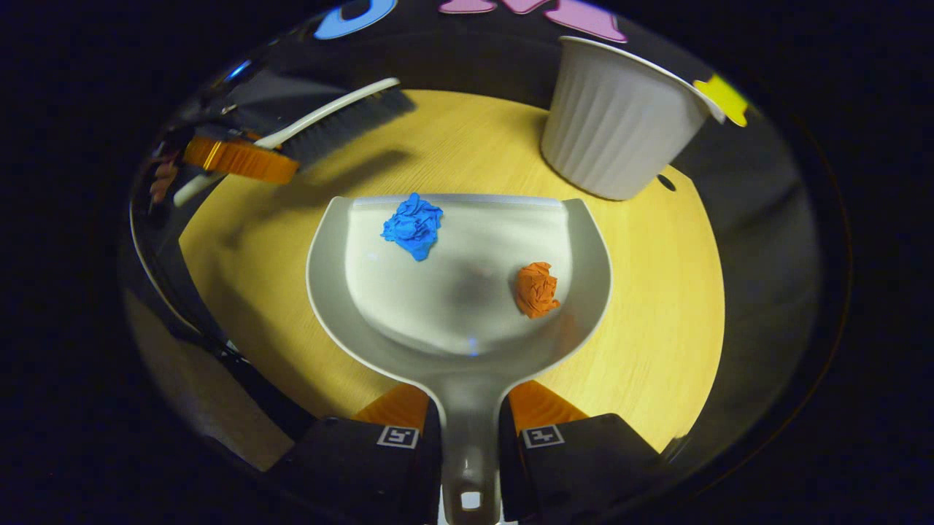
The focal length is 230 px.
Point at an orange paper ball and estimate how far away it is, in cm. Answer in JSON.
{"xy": [536, 289], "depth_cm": 15.1}
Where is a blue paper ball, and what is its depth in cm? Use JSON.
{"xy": [412, 224], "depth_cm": 16.0}
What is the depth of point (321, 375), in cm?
16.5
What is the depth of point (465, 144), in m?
0.301
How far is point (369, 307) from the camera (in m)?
0.151
